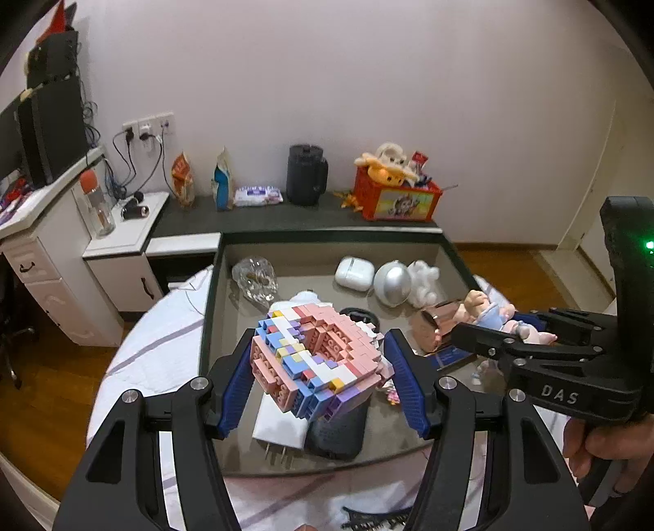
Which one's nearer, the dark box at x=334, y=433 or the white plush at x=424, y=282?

The dark box.

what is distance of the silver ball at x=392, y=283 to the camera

Looks like 257 mm.

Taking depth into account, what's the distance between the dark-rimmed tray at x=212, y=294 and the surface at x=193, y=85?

approx 916 mm

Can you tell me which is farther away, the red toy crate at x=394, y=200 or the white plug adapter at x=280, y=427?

The red toy crate is further away.

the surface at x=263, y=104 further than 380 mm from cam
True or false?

True.

